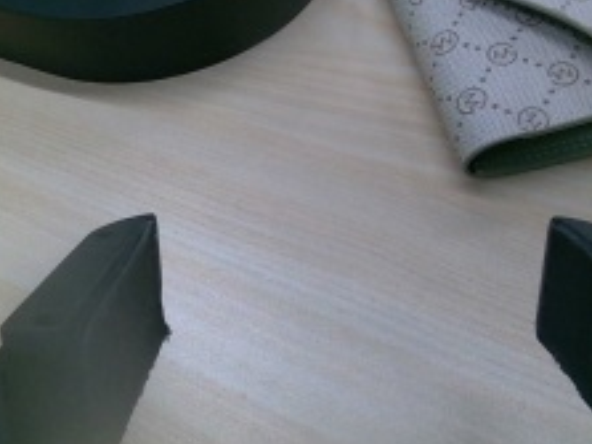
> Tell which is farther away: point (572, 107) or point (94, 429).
The farther one is point (572, 107).
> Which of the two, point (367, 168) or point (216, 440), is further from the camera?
Point (367, 168) is more distant.
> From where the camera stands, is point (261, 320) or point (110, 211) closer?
Point (261, 320), I think.
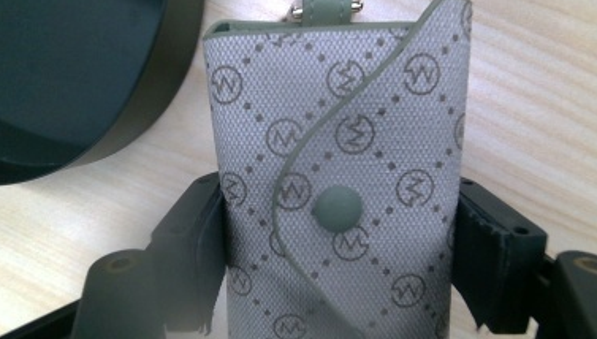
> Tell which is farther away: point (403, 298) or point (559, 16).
The farther one is point (559, 16).
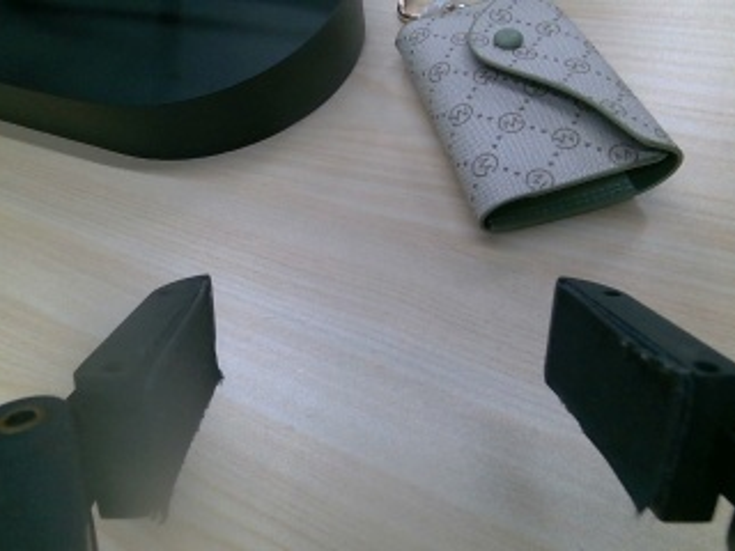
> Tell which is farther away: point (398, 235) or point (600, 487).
The farther one is point (398, 235).
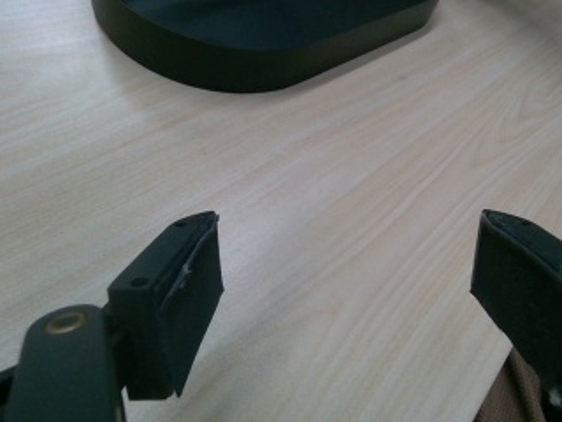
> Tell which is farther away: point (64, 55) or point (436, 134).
The farther one is point (436, 134).
